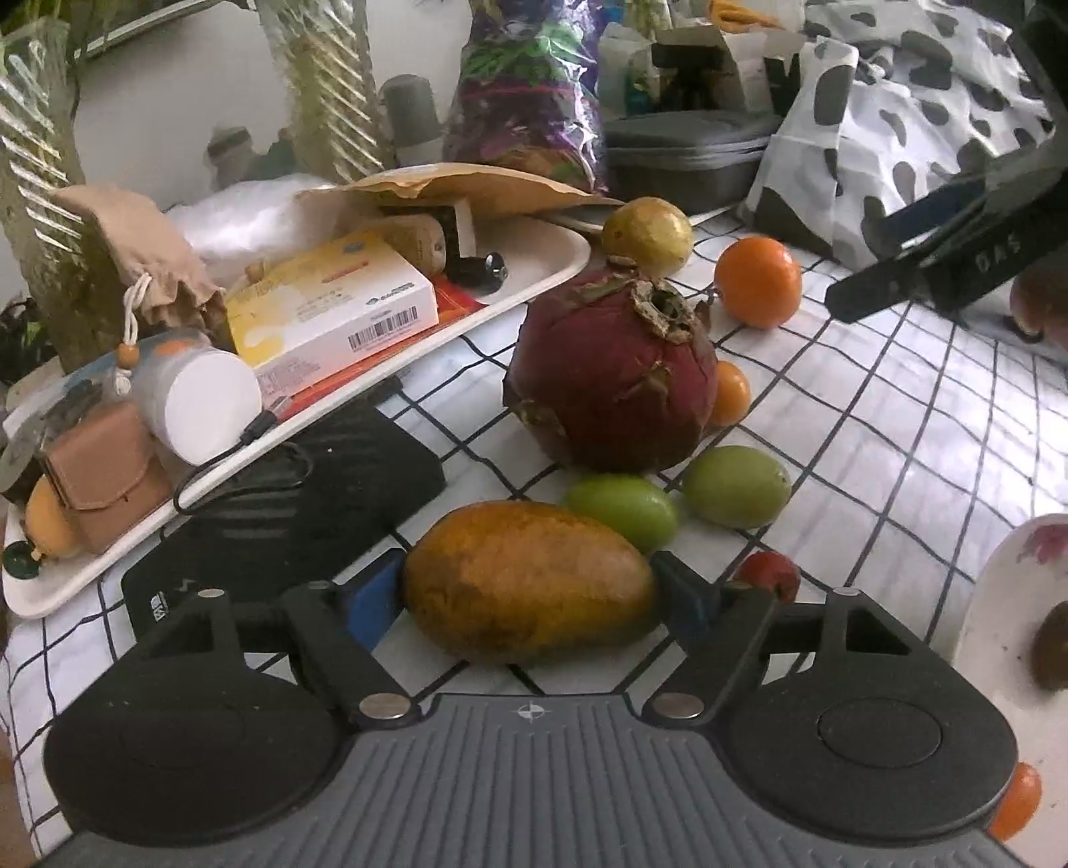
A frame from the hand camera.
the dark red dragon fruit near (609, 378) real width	7.0 centimeters
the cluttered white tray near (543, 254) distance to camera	32.0 centimeters
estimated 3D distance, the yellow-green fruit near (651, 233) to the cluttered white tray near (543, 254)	8.0 centimeters
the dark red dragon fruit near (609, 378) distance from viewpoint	14.9 centimeters
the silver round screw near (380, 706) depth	6.0 centimeters
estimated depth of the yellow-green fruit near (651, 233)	27.0 centimeters
